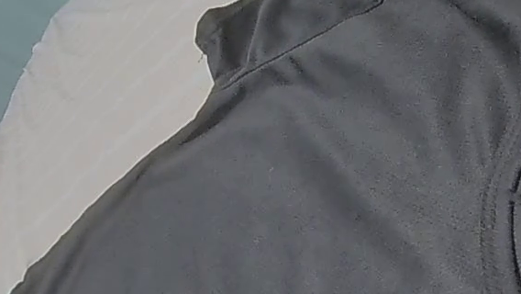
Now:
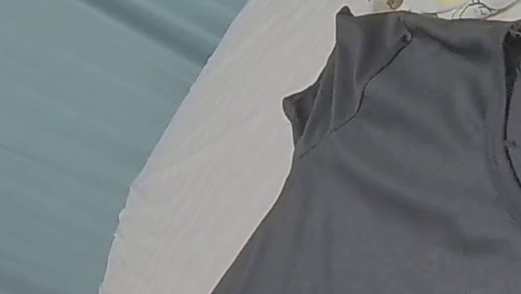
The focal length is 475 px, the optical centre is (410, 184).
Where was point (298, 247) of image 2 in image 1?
[191, 201]
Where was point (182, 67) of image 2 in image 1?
out of view
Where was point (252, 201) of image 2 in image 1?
[159, 106]
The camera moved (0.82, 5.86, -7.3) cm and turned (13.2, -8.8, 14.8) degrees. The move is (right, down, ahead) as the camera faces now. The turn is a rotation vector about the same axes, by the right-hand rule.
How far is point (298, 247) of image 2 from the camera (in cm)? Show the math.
Same point in image 1: (191, 201)
Lens distortion: too large to triangulate
Depth ≈ 36.6 cm
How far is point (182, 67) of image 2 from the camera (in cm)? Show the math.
Same point in image 1: out of view, so can't triangulate
Depth ≈ 160.9 cm
